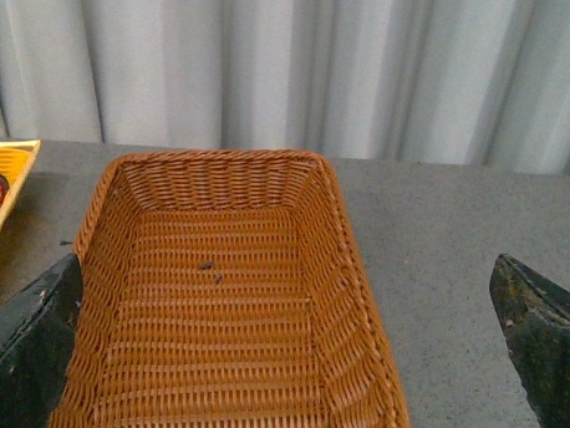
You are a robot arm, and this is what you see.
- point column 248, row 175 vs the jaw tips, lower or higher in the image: higher
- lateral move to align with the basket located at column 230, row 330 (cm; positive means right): -1.3
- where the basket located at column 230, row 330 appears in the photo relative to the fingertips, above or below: below
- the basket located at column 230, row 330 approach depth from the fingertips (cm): 20.9
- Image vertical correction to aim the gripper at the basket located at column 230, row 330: down
